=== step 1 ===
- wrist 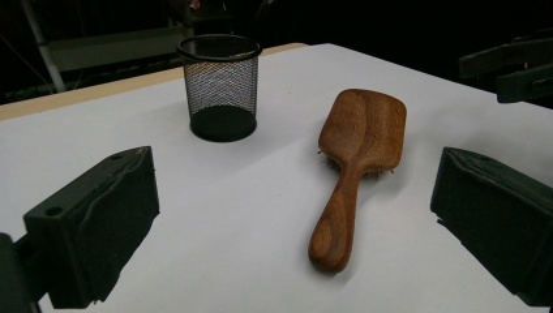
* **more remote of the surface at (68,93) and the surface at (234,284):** the surface at (68,93)
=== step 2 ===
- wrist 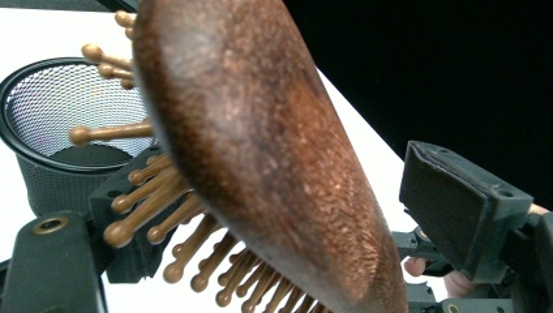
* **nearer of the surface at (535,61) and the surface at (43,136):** the surface at (43,136)
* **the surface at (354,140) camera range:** 46.2 centimetres
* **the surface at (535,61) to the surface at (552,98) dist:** 10.8 centimetres
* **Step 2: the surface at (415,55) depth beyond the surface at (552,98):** 16.0 centimetres
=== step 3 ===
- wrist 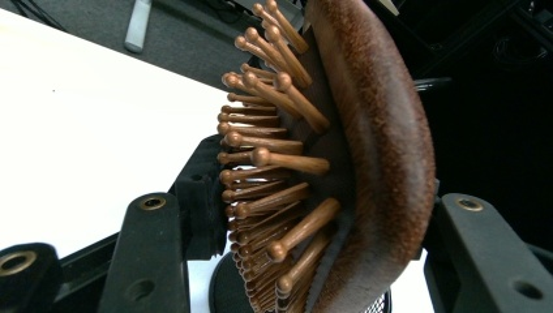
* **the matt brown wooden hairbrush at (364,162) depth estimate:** 5.9 centimetres
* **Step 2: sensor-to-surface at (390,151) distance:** 49.6 centimetres
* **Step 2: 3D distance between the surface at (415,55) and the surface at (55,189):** 98.2 centimetres
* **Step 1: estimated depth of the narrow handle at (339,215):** 21.8 centimetres
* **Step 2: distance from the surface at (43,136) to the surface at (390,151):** 47.0 centimetres
